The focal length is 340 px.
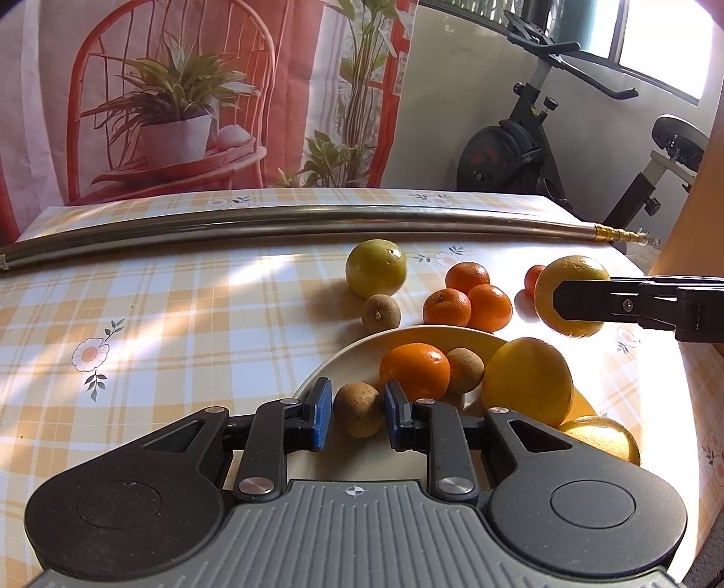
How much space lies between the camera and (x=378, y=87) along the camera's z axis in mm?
801

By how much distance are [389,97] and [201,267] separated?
86.2 cm

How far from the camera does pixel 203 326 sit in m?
0.21

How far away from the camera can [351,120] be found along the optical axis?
2.649 ft

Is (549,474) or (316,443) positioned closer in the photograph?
(549,474)

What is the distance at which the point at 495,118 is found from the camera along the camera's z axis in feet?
4.37

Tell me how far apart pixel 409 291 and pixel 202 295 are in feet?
0.54

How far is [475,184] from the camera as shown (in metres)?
1.30

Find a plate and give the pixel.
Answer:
(421, 337)

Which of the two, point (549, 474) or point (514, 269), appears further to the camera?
point (514, 269)

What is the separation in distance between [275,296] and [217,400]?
0.10 metres

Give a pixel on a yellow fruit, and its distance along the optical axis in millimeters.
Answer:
(571, 273), 143 millimeters

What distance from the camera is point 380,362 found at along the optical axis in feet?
0.59

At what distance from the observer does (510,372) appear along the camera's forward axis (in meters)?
0.16

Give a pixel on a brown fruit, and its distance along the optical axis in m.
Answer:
(357,409), 0.135 m

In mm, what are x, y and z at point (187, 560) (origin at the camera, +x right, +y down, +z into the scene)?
(-26, 40, 37)

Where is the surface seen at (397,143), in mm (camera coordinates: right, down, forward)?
(175, -692, 1317)

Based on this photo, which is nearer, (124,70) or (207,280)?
(207,280)

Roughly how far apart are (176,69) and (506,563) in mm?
644

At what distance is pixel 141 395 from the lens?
165mm
